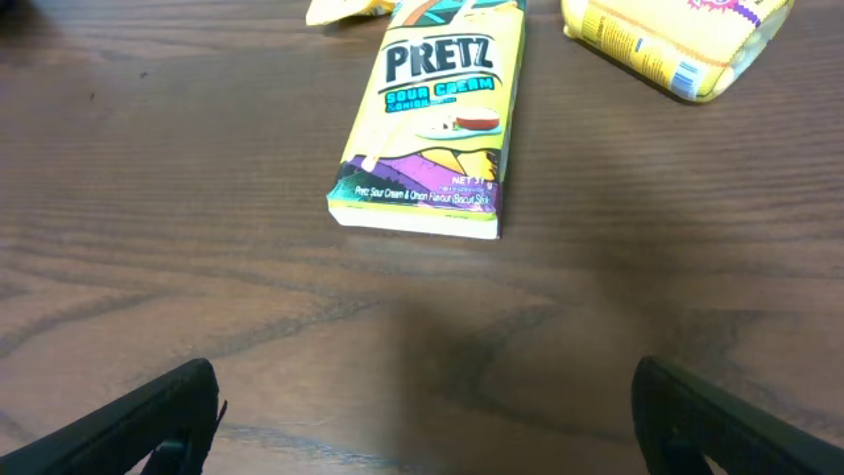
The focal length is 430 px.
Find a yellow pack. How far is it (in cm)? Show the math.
Location: (423, 164)
Edges: (362, 103), (510, 122)
Apparent size = sqrt((510 - 362)^2 + (122 - 103)^2) = 149 px
True size: about 7.2 cm
Distance from the camera = focal length * true size / apparent size = 430 * 7.2 / 149 = 20.8 cm
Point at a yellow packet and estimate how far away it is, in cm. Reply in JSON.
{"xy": [690, 41], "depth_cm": 19.4}
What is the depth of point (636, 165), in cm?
20.8
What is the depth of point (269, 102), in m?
0.263
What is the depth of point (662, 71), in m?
0.209
